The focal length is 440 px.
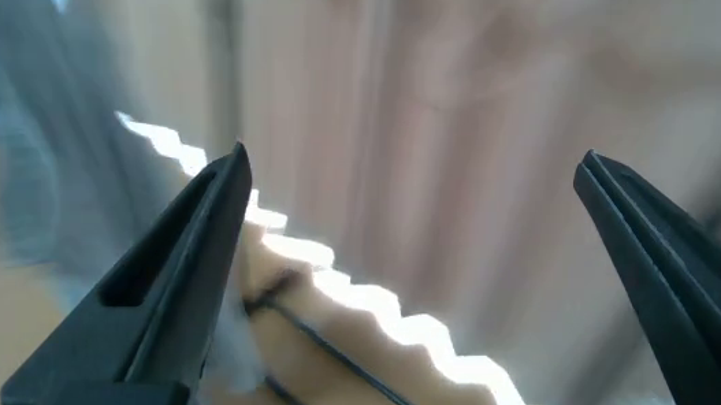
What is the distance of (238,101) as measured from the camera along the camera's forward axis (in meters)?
1.138

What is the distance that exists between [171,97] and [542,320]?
1167 millimetres

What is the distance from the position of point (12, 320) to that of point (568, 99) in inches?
50.71

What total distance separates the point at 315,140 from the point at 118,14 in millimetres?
723

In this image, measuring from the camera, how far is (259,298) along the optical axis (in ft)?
3.907

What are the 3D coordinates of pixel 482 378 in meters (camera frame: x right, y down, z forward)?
(0.292, 0.420, 1.059)

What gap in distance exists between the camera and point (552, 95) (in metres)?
0.693

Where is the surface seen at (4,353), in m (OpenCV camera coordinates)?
(-0.782, 0.332, 1.025)

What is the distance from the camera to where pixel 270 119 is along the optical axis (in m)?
1.123

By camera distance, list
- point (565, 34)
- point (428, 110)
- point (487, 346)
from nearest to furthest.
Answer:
point (565, 34), point (428, 110), point (487, 346)

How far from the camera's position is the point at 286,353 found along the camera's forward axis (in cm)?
108.3

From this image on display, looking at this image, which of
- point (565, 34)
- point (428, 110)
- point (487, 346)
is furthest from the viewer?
point (487, 346)

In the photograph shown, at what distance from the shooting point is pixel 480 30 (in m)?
0.691

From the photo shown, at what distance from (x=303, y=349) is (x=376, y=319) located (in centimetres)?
20.4

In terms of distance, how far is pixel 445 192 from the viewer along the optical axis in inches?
35.46

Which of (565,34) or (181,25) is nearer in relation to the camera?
(565,34)

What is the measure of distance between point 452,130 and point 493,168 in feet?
0.350

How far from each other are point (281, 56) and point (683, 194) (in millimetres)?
815

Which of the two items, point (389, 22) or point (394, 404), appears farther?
point (394, 404)

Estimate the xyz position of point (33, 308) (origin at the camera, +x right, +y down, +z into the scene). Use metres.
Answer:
(-0.785, 0.254, 1.112)

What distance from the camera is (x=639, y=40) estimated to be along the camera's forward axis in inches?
22.74

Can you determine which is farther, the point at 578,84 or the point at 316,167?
the point at 316,167

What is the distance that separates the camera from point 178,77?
1.254m
